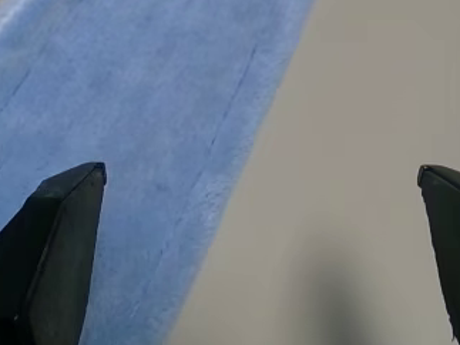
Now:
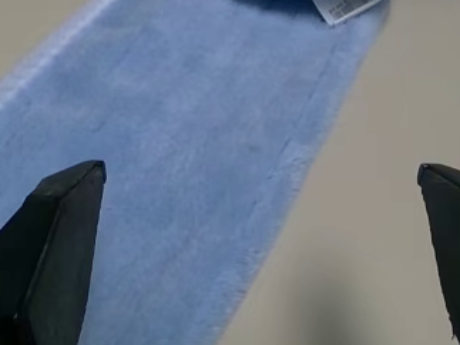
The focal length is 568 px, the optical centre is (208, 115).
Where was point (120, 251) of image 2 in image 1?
hidden
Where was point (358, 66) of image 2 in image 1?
[282, 68]
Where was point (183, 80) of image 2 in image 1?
[89, 106]
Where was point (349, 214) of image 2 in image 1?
[270, 246]
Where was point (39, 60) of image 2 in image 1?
out of view
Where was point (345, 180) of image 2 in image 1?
[266, 206]
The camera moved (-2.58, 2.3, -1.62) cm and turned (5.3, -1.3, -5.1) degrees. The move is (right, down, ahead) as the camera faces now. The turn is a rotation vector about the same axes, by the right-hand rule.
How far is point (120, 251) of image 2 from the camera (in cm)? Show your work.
Same point in image 1: hidden, so can't triangulate
Depth ≈ 15.7 cm
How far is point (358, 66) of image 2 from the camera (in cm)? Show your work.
Same point in image 1: (282, 68)
Lens distortion: small
Without the rotation = (282, 68) rotated by (-5.3, 1.3, 5.1) degrees = (296, 128)
Parallax in x = 296 - 358 = -62 px
Pixels from centre = 296 - 208 = 88 px
Depth = (focal length · move right - pixels from centre · move ahead) / parallax = (568 · (-2.58) - 88 · (-1.62)) / (-62) = (-1465.44 - (-142.56)) / (-62) = -1322.88 / (-62) = 21.3 cm
